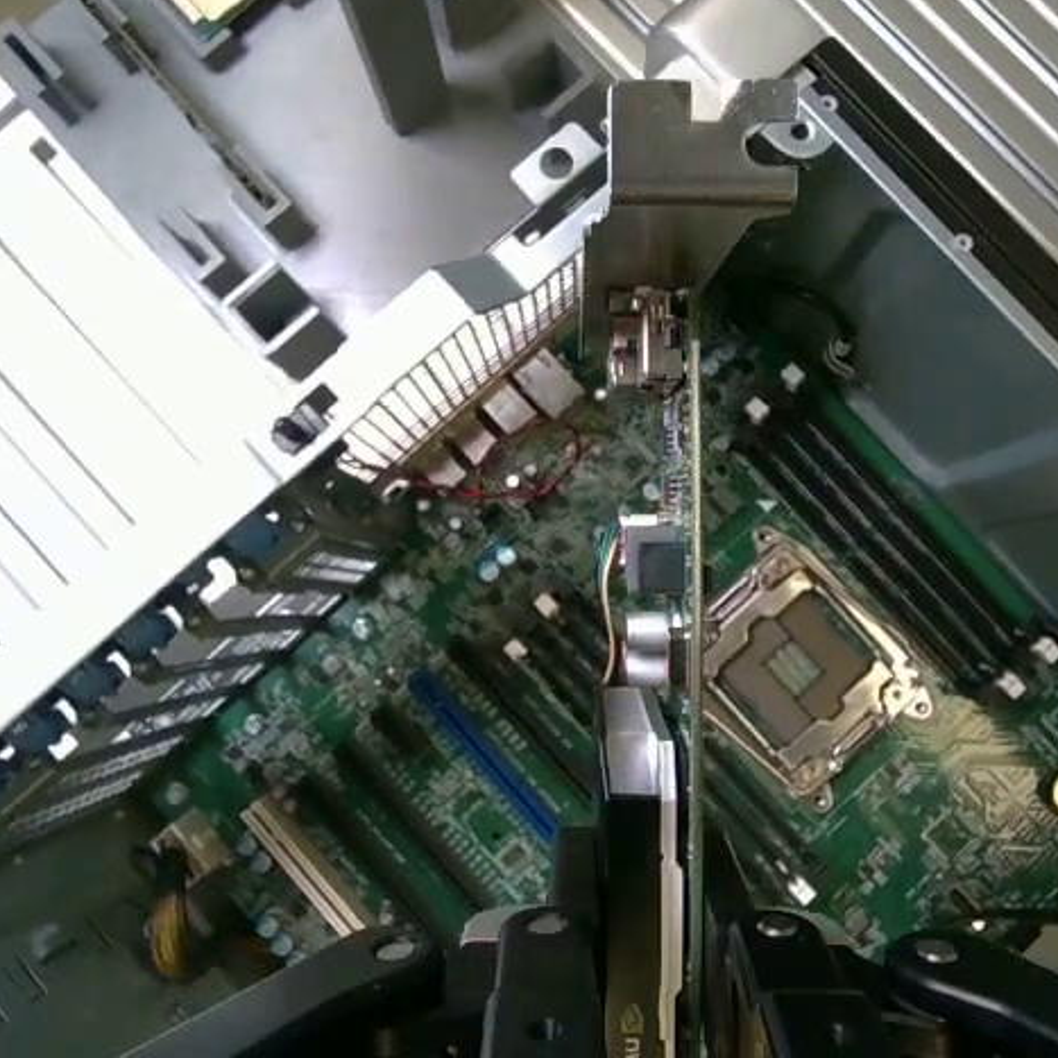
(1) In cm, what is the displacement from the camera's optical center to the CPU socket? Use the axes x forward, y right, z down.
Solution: (36.1, 9.6, 6.0)
